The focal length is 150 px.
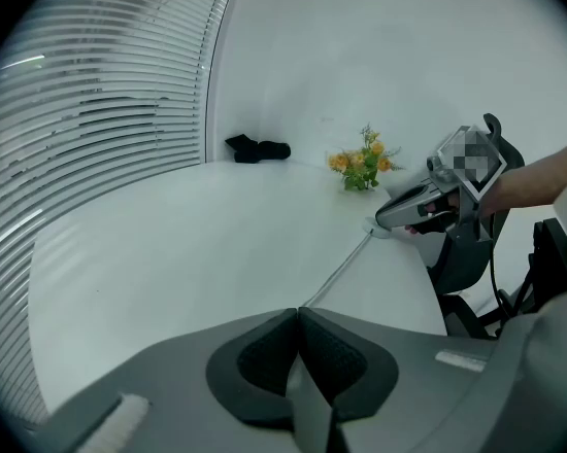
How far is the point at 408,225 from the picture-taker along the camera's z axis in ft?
0.679

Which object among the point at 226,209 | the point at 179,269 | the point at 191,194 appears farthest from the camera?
the point at 191,194

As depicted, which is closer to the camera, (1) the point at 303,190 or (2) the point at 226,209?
(2) the point at 226,209

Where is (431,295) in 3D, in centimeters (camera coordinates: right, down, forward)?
(17.2, 8.2, 12.6)

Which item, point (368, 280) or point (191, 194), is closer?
point (368, 280)

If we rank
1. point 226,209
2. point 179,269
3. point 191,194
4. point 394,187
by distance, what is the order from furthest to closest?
point 394,187, point 191,194, point 226,209, point 179,269

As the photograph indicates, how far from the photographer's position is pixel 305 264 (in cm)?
15.9

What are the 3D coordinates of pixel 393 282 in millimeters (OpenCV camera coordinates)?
(123, 64, 144)

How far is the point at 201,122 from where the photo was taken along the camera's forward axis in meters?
0.414

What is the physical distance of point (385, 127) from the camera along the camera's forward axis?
447 millimetres

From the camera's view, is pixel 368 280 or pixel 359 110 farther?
pixel 359 110

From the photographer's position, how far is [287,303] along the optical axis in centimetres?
11.9

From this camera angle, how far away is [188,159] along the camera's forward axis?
43.2cm

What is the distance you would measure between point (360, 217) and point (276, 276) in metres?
0.211

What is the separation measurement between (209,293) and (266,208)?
165 millimetres

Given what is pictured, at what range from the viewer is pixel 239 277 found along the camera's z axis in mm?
135

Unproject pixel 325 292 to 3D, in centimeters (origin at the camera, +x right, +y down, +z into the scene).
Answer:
(3.7, 6.1, 13.1)

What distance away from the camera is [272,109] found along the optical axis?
1.957 feet

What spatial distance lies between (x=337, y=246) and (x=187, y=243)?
0.592 feet

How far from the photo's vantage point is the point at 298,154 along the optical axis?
2.119ft

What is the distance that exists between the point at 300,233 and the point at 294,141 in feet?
1.852

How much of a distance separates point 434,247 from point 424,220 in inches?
21.31

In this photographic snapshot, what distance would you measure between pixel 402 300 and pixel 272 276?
13.7cm
